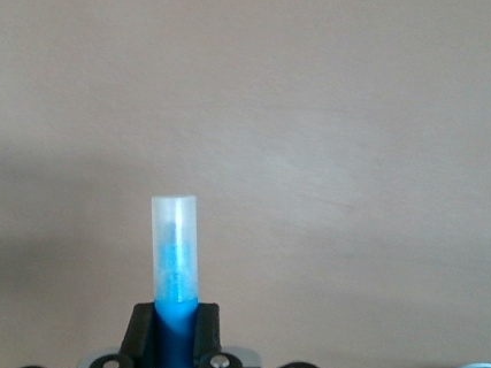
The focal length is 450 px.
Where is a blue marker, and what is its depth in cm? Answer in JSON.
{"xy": [173, 213], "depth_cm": 14.0}
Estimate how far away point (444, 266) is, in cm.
32.9
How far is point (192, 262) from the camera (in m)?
0.142
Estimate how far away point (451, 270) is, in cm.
32.9
